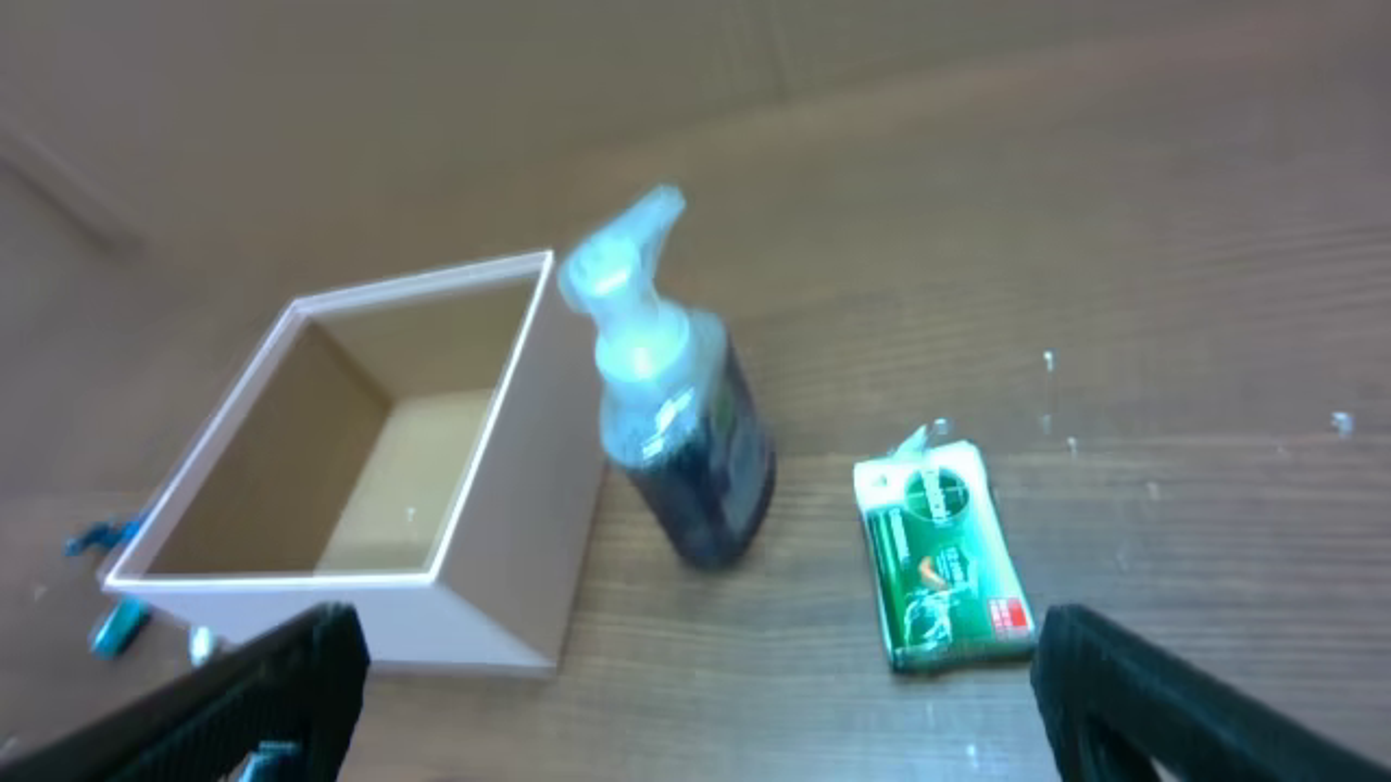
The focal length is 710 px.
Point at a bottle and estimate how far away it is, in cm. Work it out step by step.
Pixel: (679, 444)
Endpoints: (600, 409), (737, 360)
Apparent span = √((737 - 600)² + (409 - 360)²) = 145 px
Real span ≈ 6.1 cm
Depth = focal length · real span / apparent span = 710 · 6.1 / 145 = 29.9 cm
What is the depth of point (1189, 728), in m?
0.07
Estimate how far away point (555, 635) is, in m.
0.34
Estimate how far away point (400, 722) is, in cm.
34.2
